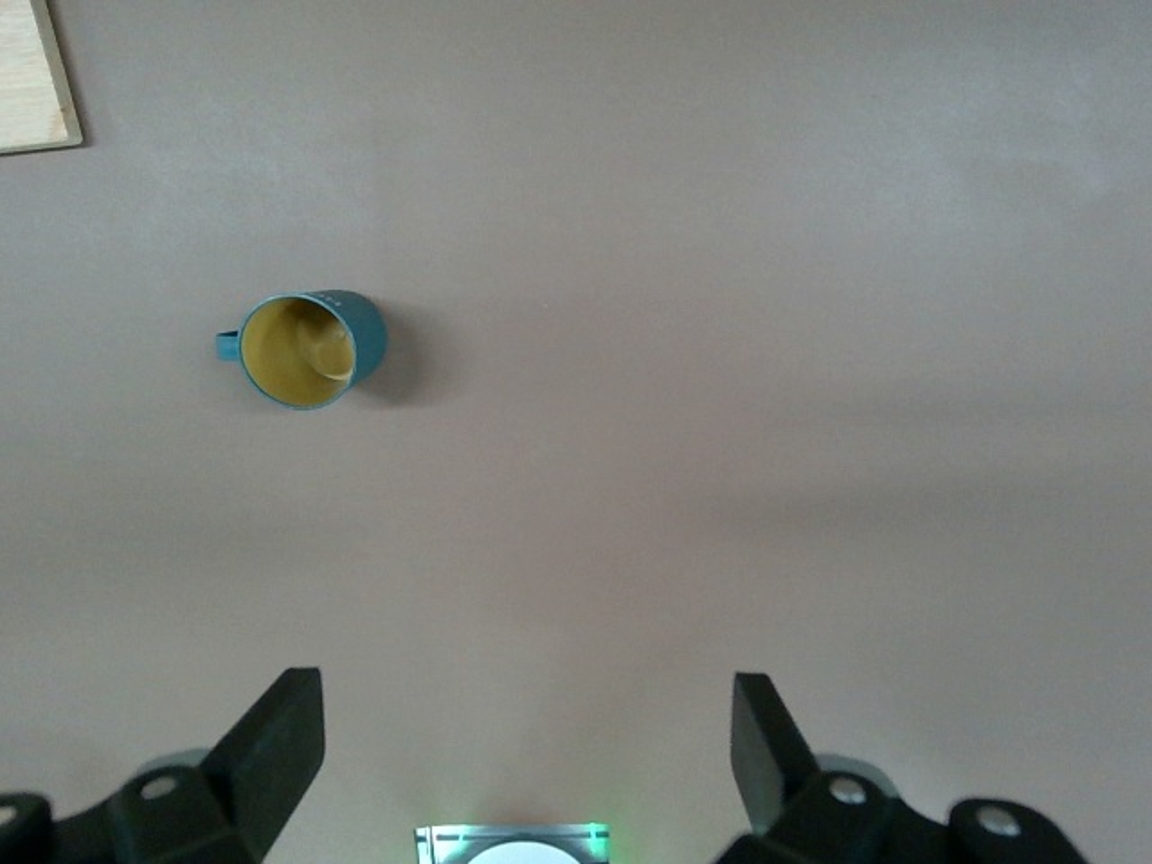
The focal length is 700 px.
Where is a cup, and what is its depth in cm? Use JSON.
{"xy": [310, 346], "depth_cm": 57.5}
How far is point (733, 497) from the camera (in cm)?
61.6
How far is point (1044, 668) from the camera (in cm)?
66.6
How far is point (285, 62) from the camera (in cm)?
51.8
